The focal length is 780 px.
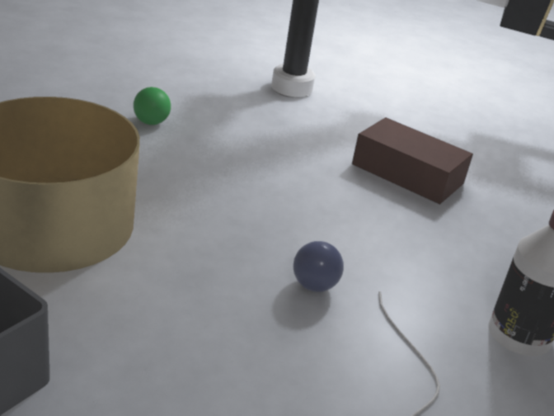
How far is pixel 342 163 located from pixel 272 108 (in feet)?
0.610

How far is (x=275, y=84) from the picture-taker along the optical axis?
130.3 centimetres

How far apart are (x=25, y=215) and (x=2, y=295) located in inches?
4.38

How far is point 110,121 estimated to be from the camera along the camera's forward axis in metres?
0.939

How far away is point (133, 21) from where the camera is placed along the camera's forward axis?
149.8 centimetres

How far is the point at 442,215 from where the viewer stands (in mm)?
1057

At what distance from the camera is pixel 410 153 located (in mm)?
1081

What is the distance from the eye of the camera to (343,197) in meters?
1.059

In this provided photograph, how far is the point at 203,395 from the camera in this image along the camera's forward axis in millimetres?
729

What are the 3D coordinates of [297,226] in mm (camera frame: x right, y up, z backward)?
(25, -23, -986)

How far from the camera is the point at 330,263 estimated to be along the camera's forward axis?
849 mm

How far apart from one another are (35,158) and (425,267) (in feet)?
1.646

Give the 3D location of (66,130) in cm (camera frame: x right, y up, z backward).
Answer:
(-26.1, 9.5, -96.4)

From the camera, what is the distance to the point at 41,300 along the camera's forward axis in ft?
2.228

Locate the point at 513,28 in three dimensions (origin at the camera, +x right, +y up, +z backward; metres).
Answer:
(0.373, 0.283, -1.244)
